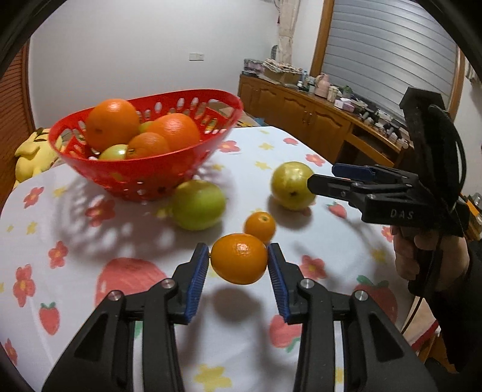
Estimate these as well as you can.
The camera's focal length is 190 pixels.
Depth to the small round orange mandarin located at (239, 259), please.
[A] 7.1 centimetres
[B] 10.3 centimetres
[B]

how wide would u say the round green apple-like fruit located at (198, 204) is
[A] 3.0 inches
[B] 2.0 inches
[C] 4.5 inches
[B]

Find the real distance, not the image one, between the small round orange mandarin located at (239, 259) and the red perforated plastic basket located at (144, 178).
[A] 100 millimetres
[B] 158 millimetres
[A]

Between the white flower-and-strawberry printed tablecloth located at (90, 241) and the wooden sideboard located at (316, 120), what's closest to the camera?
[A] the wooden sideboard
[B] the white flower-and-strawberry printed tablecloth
[B]

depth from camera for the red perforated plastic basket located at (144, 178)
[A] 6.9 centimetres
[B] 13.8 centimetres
[B]

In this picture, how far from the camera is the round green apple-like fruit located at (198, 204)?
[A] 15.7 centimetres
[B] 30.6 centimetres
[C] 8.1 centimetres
[A]

